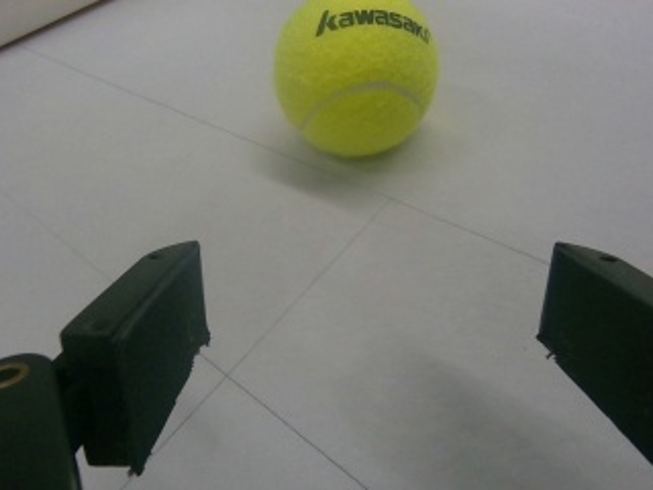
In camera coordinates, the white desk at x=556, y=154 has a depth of 18.5 centimeters.
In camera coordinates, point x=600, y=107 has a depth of 20.2 centimeters.
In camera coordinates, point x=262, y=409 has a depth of 13.1 centimeters.
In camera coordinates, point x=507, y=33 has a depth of 25.7 centimeters.
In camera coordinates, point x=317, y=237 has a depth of 17.3 centimeters.
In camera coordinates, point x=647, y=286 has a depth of 7.3 centimeters.
